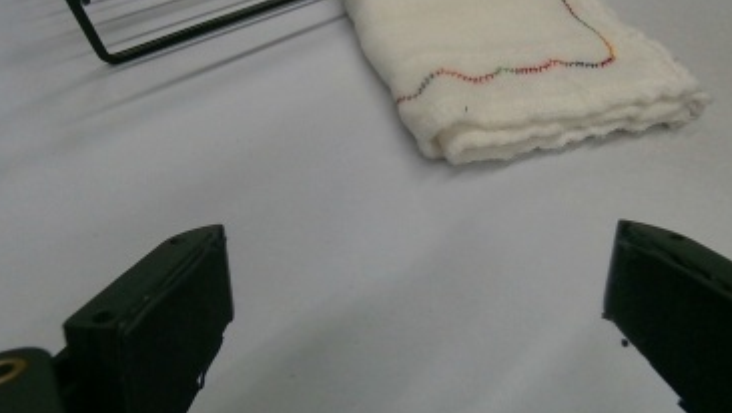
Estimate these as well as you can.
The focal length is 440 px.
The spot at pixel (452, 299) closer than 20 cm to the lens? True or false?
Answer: True
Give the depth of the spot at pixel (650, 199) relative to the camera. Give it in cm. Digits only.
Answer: 16.8
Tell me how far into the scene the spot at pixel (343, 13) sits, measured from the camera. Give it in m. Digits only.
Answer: 0.226
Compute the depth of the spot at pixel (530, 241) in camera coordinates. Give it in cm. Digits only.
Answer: 15.3
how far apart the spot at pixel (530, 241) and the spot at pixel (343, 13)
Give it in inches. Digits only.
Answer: 5.9
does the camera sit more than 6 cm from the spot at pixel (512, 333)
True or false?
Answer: True
